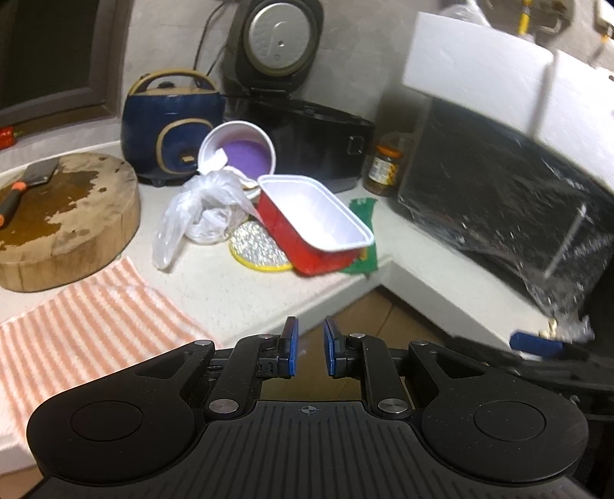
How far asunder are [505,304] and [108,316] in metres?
0.57

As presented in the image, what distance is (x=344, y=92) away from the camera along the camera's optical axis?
72.2cm

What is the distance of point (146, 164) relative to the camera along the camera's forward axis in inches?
17.39

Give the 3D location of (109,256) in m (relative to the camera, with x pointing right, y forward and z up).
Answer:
(-0.251, 0.299, -0.006)

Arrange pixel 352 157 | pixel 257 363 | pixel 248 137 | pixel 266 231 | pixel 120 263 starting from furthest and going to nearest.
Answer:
pixel 352 157 → pixel 248 137 → pixel 266 231 → pixel 120 263 → pixel 257 363

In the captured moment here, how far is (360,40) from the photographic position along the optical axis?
24.54 inches

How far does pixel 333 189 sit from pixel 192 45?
507mm

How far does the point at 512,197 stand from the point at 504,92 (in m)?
0.18

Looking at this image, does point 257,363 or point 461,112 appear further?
point 461,112

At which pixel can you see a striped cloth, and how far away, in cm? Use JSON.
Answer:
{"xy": [77, 330], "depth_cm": 20.6}

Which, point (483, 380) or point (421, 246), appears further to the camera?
point (421, 246)

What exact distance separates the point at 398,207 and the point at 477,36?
1.392ft

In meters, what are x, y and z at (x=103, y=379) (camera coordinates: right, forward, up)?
(-0.058, 0.059, -0.036)

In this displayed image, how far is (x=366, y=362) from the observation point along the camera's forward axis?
0.08 m

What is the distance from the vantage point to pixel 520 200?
1.250 feet

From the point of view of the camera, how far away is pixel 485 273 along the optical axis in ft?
1.54

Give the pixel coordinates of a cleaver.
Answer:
(27,184)

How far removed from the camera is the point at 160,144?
41.8 cm

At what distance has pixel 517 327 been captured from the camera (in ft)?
1.17
